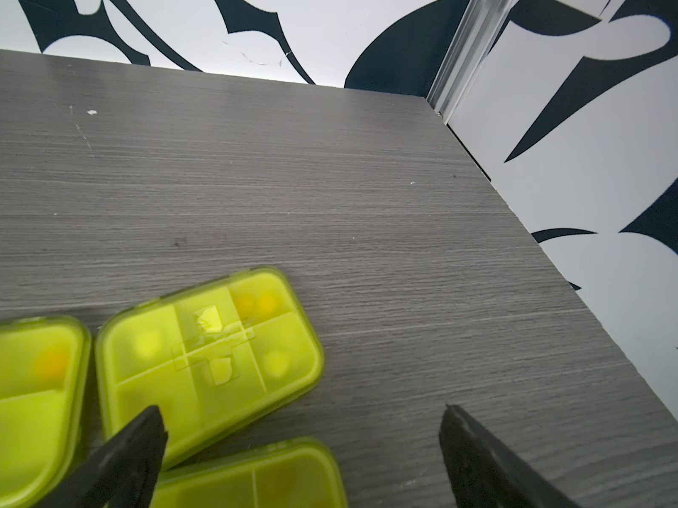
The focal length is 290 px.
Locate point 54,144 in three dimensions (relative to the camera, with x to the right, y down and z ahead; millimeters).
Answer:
(-234, -84, 213)

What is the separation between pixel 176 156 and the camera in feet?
0.77

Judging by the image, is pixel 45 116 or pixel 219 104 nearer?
pixel 45 116

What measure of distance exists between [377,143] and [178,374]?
0.966ft

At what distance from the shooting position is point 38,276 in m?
0.15

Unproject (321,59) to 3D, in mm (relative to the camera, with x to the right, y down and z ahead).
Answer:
(-25, -249, 392)

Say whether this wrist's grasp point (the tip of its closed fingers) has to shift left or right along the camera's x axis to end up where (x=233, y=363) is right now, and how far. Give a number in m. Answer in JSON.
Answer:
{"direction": "left", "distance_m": 0.040}

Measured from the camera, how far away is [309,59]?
1.274ft

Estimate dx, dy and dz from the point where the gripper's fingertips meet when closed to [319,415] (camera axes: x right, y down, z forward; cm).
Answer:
(-0.2, 2.4, 4.7)

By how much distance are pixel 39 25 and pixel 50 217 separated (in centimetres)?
30.1

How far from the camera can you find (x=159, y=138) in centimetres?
24.6

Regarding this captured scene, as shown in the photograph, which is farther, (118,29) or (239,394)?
(118,29)

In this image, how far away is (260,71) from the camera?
387 millimetres

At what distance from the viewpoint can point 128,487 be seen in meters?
0.06

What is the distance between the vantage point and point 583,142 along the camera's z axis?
1.008 ft

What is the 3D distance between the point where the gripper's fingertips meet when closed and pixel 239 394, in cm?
4.2

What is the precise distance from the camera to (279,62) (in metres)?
0.38

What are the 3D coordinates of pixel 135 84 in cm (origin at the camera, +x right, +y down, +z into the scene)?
(-23.2, -17.9, 30.3)

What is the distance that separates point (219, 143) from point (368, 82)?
0.27m

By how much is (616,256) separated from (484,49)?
0.914ft

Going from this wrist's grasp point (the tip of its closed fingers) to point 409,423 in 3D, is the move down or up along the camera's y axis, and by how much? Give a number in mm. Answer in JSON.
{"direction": "down", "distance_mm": 30}

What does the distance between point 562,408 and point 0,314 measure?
0.32m

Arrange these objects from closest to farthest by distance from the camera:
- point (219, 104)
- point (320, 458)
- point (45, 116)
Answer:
point (320, 458) < point (45, 116) < point (219, 104)

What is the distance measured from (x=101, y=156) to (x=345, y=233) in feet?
0.68

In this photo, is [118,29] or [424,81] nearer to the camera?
[118,29]

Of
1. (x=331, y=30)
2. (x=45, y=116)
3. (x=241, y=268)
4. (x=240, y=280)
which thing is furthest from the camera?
(x=331, y=30)

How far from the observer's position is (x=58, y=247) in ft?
0.52
